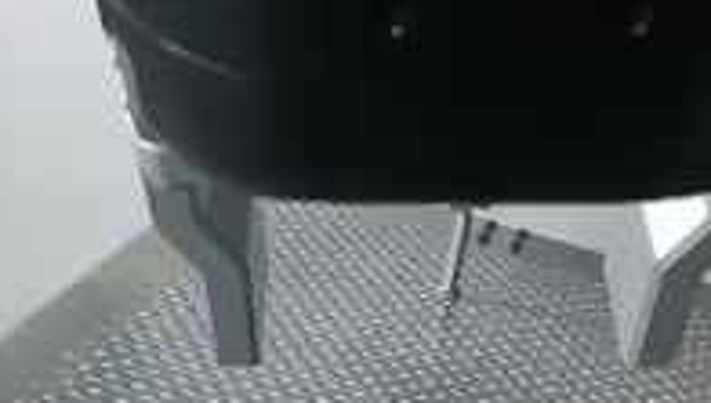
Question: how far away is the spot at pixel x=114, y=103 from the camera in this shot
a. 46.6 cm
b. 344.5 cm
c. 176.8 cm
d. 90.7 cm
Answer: c

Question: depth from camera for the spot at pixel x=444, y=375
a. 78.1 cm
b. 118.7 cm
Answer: a

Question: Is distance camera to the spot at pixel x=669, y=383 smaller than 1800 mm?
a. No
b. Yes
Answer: b

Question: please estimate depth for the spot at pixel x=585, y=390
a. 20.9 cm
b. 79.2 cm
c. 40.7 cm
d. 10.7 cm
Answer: b

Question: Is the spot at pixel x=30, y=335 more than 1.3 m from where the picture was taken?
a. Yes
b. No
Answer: b

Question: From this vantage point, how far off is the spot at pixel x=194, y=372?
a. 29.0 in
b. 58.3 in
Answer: a

